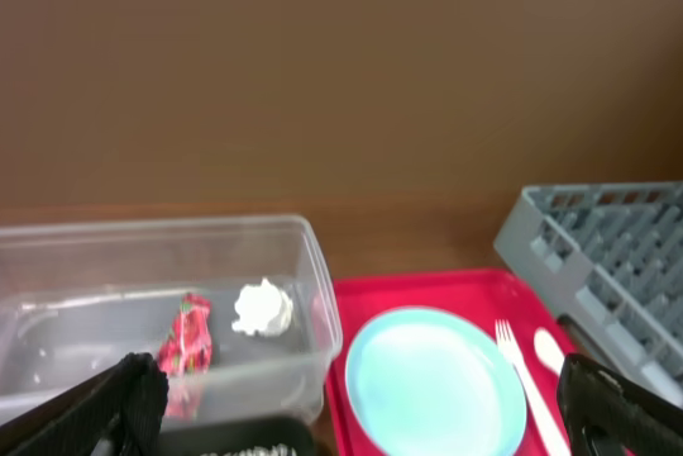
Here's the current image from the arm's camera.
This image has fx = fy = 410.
Prompt: How far the fingers are from the red wrapper at (186, 352)? No need to be exact.
Response: About 14 inches from the red wrapper at (186, 352).

Prompt: How far the fingers are from the light-blue plate at (435, 393)? No need to be exact.
Response: About 14 inches from the light-blue plate at (435, 393).

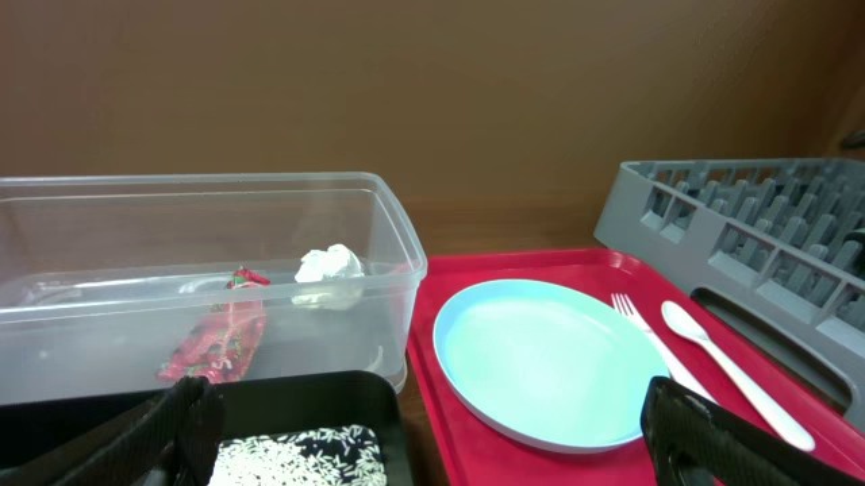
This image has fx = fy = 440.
Prompt: How far the fingers are from the light-blue plate at (550, 365)? No need to be exact.
Response: About 11 inches from the light-blue plate at (550, 365).

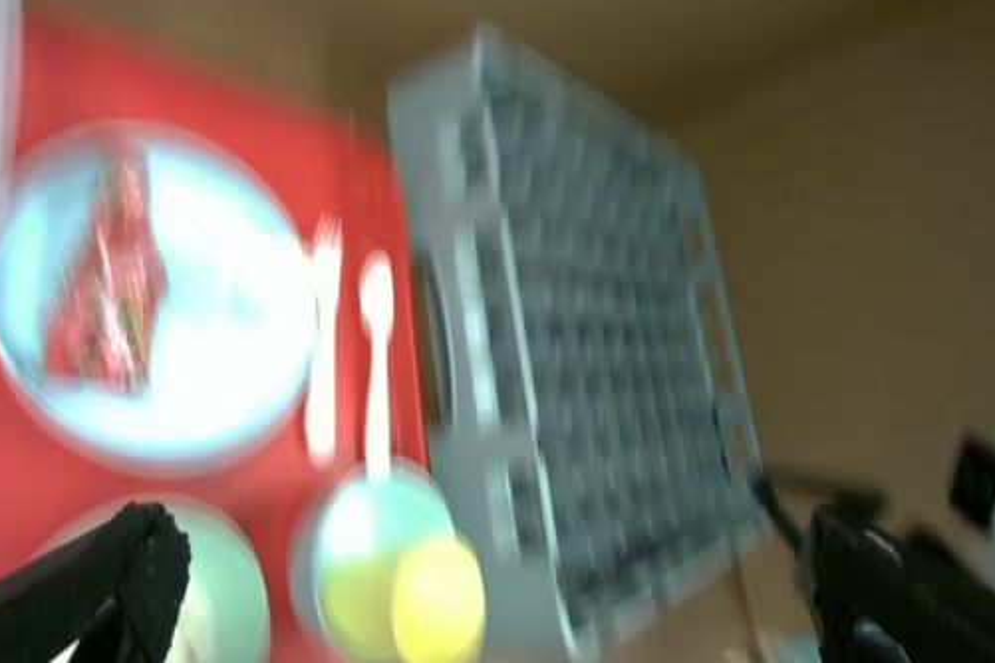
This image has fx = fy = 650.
Prompt: How far the fingers are from the red wrapper at (102, 322)? No need to be exact.
Response: About 12 inches from the red wrapper at (102, 322).

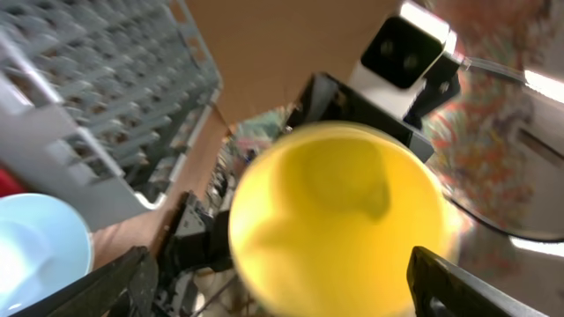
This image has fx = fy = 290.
Prompt: How far the fingers are from the light-blue bowl at (46, 245)? No need to be exact.
Response: About 13 inches from the light-blue bowl at (46, 245).

